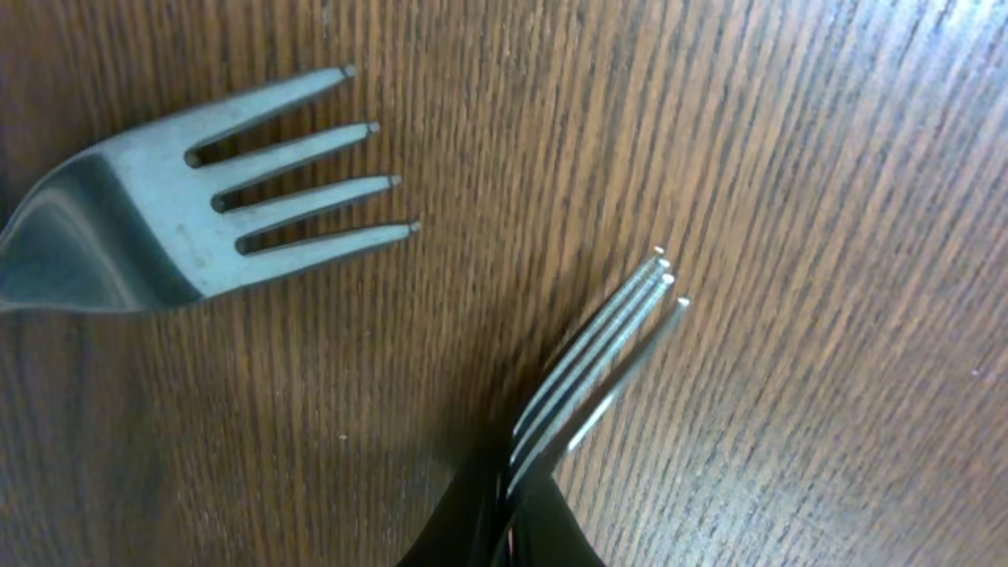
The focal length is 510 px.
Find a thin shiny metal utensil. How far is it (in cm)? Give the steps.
Position in the image: (120, 243)
Edges: (163, 119), (217, 293)
Apparent size = sqrt((217 - 163)^2 + (293 - 119)^2) = 182 px
True size ≈ 2.6 cm
Depth = focal length * true size / apparent size = 510 * 2.6 / 182 = 7.3 cm
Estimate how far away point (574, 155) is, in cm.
7.3
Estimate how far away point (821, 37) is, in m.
0.066
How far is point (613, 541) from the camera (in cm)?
10.3
